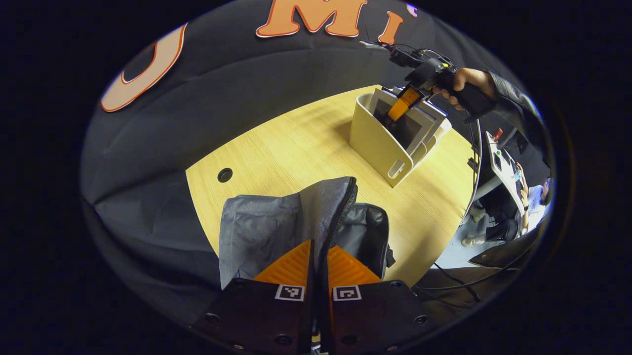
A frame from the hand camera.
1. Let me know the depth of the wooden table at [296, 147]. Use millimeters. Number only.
500
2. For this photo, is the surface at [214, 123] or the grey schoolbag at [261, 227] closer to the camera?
grey schoolbag at [261, 227]
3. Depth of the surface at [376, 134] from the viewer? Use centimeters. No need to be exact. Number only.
37
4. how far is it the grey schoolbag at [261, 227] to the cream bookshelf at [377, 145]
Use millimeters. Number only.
372
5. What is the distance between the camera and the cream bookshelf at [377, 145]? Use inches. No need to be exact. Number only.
15
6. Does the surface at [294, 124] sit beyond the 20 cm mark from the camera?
Yep
